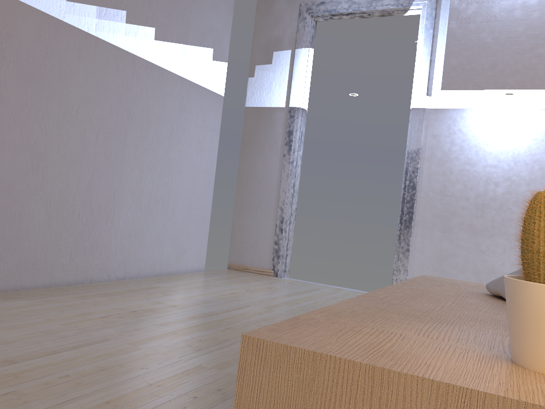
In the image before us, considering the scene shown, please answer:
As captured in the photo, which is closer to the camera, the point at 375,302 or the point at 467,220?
the point at 375,302

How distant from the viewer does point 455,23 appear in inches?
127

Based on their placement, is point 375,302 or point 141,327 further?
point 141,327

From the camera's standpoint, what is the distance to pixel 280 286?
346 cm

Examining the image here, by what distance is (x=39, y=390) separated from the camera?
49.5 inches

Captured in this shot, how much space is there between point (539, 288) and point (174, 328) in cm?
153

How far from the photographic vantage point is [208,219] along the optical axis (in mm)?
3787

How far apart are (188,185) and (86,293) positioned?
1.21 m

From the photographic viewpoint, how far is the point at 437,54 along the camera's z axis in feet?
11.4

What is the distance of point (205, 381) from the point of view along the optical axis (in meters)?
1.45

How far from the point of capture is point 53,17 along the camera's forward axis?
2.46 m

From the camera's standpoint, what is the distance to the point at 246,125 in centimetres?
411

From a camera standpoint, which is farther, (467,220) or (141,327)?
(467,220)

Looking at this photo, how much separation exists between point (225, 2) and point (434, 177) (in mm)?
1947

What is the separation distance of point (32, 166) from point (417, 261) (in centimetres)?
241

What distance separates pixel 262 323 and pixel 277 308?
412 millimetres

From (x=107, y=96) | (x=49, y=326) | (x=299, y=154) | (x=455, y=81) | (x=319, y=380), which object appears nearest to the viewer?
(x=319, y=380)

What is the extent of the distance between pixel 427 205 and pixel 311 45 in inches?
60.0

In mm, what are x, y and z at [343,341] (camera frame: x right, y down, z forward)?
(113, 218, 817)

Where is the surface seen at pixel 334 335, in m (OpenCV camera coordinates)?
(0.10, 0.22, 0.85)

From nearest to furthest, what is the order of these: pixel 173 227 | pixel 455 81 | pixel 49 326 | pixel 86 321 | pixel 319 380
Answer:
pixel 319 380 < pixel 49 326 < pixel 86 321 < pixel 455 81 < pixel 173 227

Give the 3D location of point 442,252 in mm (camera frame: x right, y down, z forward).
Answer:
(1126, 319, 3377)

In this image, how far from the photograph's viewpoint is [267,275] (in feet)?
12.9
